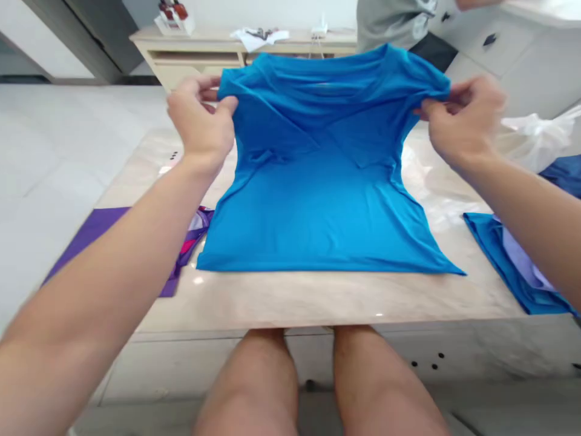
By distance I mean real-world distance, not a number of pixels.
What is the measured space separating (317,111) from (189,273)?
1.468 ft

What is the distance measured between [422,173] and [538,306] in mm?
612

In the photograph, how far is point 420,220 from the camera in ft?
1.315

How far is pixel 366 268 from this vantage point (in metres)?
0.347

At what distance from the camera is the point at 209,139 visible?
0.229 meters

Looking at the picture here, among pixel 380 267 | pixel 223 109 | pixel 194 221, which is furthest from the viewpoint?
pixel 194 221

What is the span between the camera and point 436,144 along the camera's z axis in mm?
241

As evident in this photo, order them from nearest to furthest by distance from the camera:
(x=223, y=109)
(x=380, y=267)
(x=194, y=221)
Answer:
(x=223, y=109)
(x=380, y=267)
(x=194, y=221)

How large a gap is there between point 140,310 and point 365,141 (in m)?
0.516

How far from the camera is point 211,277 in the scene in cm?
35.3

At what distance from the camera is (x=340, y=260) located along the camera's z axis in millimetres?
353

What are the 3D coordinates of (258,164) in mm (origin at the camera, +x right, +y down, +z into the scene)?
(-72, -164, 449)

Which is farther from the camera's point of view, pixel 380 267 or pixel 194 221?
pixel 194 221

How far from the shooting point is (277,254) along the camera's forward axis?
36.5 cm

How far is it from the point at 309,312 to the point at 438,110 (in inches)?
17.28

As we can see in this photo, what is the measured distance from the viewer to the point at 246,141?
396 millimetres

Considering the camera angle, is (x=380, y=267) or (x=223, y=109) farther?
(x=380, y=267)

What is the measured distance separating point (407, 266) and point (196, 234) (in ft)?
1.375

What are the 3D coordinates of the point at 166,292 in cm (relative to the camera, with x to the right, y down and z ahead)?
(-20.8, 16.9, 33.5)

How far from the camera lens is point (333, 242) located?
377mm

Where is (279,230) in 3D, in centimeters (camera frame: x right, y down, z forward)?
(-2.2, 3.7, 40.0)

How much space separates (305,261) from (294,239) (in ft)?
0.204
